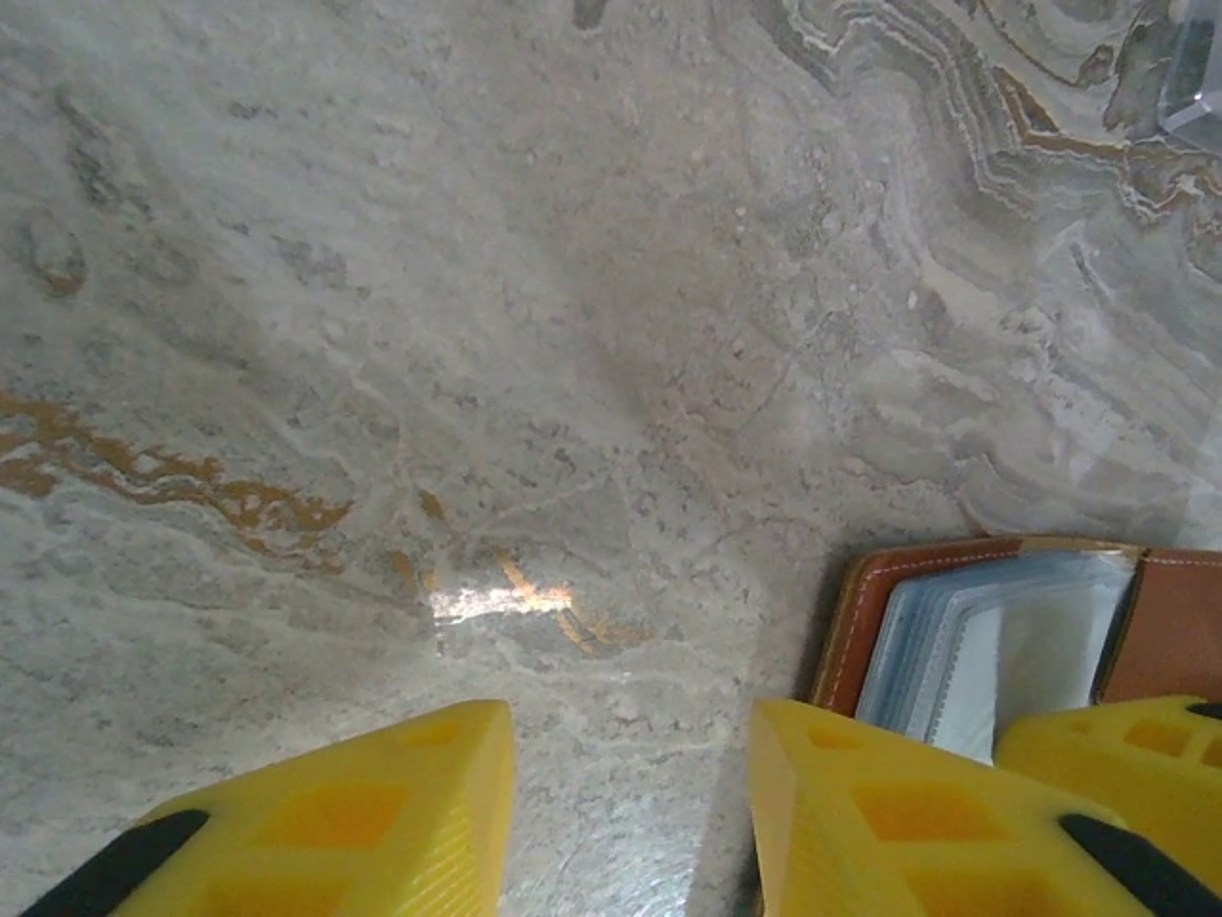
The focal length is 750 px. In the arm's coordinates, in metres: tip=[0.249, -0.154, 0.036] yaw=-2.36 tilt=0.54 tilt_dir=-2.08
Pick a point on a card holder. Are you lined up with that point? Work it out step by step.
Card holder: at (993, 640)
Where the gripper would land: (547, 646)
Error right in the picture ≈ 0.093 m
Error up in the picture ≈ -0.020 m
Picture right, in the arm's axes = (cos(yaw), sin(yaw)) = (cos(-2.36), sin(-2.36)) = (-0.710, -0.704)
Picture up, in the arm's axes = (-sin(yaw), cos(yaw)) = (0.704, -0.710)
Move = error right · picture right + error up · picture up = 0.093 · (-0.710, -0.704) + (-0.020) · (0.704, -0.710) = (-0.080, -0.051) m
Goal = tip + move = (0.249, -0.154) + (-0.080, -0.051) = (0.169, -0.205) m
Length of the move = √((-0.080)² + (-0.051)²) = 0.095 m
Lined up (within 0.02 m)? 0.095 ≥ 0.02, so no
